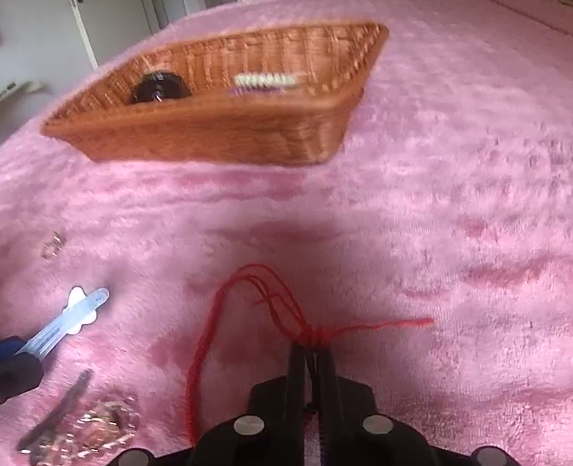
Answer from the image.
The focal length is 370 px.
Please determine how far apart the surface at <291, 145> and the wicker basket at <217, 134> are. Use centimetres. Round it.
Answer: 5 cm
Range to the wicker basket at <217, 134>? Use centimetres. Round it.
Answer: 23 cm
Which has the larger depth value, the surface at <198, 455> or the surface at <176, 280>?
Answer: The surface at <176, 280>
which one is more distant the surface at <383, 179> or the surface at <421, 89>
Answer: The surface at <421, 89>
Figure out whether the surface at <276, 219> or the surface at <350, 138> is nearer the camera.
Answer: The surface at <276, 219>
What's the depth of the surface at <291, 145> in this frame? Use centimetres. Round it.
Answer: 22 cm
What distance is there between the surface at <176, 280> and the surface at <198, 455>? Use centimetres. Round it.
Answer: 12 cm
